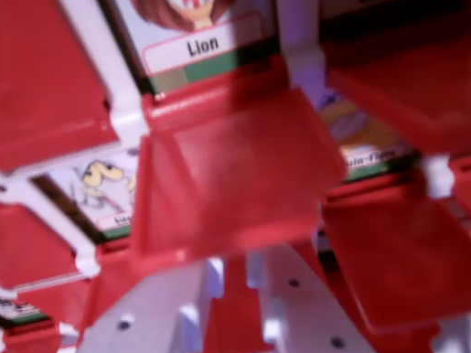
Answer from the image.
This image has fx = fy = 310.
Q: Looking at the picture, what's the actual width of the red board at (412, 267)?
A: 1.1 inches.
